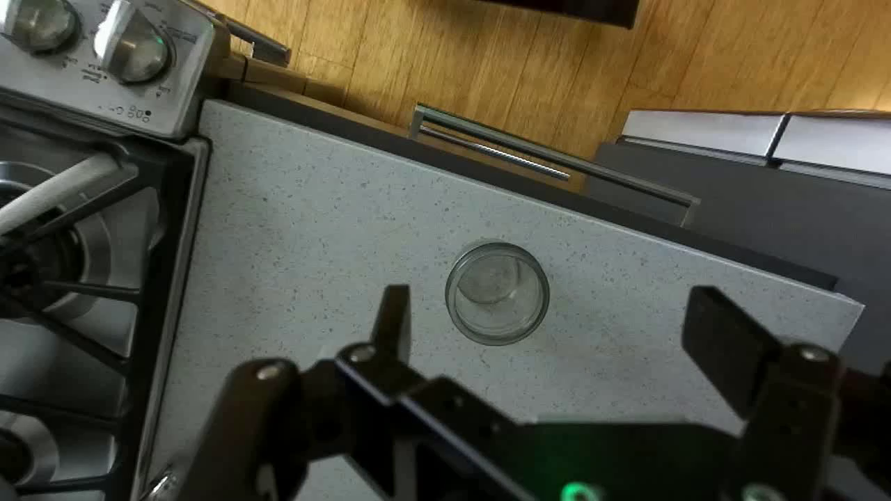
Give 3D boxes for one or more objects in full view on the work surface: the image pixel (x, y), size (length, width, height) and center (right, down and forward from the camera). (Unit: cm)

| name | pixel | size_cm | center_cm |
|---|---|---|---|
| clear glass cup | [497, 293] | [10.4, 9.5, 7.1] | [4.5, 3.7, 45.9] |

